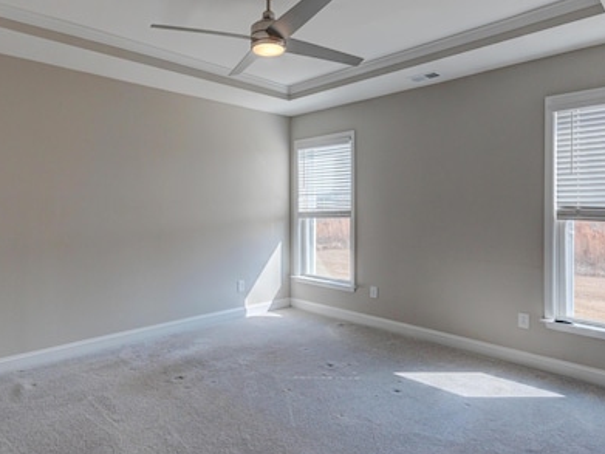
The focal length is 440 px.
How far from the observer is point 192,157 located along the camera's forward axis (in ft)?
15.3

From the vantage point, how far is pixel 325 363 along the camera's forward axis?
3.79 m

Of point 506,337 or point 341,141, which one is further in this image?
point 341,141

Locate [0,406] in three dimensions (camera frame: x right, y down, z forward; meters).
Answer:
(-1.99, 1.18, 2.80)

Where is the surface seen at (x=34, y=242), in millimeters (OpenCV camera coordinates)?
(-2244, 128, 3515)

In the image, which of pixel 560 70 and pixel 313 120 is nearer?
pixel 560 70

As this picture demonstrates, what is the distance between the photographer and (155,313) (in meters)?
4.39

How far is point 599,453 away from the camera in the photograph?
8.43 ft

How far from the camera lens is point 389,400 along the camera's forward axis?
10.2 ft

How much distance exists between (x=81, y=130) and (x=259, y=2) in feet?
6.62

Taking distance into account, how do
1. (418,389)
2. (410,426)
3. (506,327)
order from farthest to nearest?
(506,327) → (418,389) → (410,426)

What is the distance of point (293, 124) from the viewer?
5744 millimetres

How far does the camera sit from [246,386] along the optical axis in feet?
10.8

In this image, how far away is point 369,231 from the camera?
5.02 meters

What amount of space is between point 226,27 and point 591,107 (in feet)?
9.29

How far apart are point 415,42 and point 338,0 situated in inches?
40.6

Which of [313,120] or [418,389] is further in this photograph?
[313,120]

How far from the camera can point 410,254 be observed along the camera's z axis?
466cm

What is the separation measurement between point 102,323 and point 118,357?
399mm

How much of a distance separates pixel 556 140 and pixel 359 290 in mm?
2459

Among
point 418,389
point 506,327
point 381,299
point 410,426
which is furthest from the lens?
point 381,299

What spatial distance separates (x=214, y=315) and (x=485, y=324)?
8.97ft

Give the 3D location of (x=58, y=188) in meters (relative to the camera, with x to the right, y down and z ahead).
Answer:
(-2.12, -0.34, 3.64)
